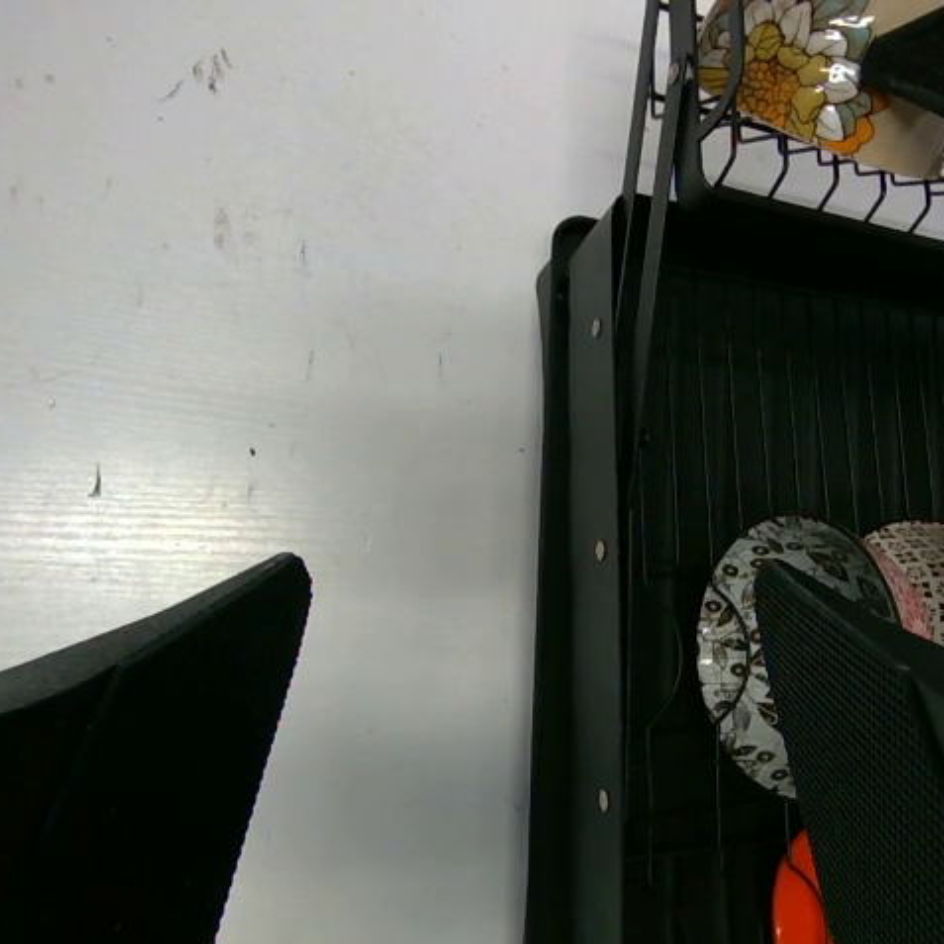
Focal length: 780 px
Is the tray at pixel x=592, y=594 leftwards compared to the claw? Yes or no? No.
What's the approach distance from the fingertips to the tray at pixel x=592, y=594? 85 mm.
